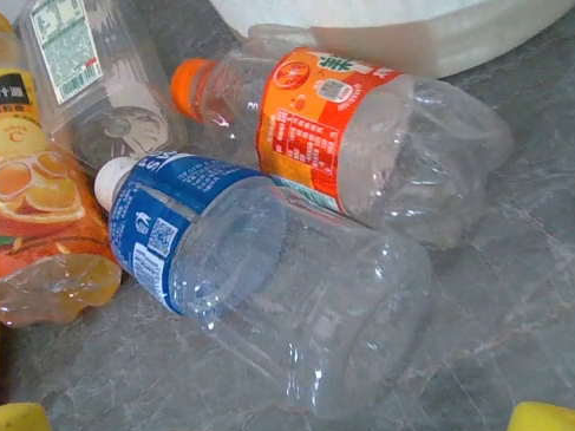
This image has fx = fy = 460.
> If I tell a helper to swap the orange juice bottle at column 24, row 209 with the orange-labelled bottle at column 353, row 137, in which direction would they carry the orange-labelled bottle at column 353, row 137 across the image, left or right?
left
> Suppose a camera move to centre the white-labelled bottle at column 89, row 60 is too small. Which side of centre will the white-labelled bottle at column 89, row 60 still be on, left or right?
left
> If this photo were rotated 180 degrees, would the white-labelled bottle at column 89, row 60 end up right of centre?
yes
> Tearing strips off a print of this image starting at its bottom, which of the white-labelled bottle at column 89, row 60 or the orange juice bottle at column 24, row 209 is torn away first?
the orange juice bottle
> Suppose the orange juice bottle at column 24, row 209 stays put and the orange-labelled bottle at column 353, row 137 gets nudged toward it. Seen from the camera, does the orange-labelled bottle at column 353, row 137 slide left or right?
left
